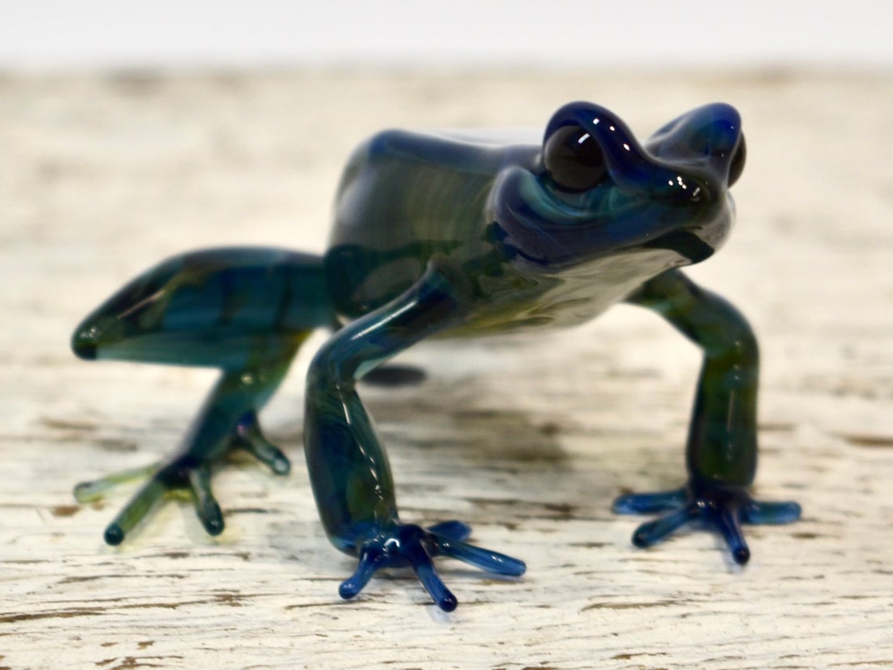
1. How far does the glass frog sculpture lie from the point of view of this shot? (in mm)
Approximately 215 millimeters
